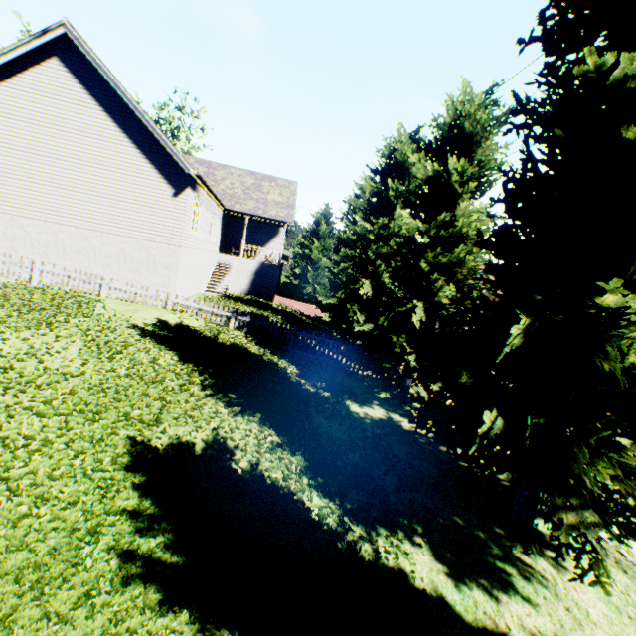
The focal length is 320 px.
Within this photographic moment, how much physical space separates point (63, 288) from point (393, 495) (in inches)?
566

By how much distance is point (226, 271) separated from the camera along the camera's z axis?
985 inches

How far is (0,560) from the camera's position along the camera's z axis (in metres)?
2.95

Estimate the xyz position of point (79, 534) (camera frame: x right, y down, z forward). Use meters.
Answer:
(-2.54, 2.30, 3.38)

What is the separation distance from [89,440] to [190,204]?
13.1 meters

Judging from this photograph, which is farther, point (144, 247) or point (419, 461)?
point (144, 247)

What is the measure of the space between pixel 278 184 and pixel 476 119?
21648mm

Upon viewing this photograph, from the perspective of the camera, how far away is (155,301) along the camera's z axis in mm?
13227

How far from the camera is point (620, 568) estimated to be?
5539 mm

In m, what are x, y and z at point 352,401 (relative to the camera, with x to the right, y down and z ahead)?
(1.14, 2.80, 10.60)

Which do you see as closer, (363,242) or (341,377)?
(341,377)

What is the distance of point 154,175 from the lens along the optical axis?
14.3 m

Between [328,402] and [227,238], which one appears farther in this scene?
[227,238]

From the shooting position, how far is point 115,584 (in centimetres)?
307

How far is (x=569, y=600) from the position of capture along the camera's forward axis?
187 inches

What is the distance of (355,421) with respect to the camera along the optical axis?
29.9 feet

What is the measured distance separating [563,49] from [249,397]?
8.90 m

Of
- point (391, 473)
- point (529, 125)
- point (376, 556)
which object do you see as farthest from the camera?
point (391, 473)

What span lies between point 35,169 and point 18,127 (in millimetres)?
1667

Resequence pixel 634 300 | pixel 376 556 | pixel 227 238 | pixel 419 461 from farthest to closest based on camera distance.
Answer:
pixel 227 238
pixel 419 461
pixel 376 556
pixel 634 300

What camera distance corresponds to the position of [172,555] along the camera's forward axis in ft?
11.6

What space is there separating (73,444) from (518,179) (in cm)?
845

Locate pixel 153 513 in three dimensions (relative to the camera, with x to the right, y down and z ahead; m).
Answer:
(-2.05, 2.43, 3.96)
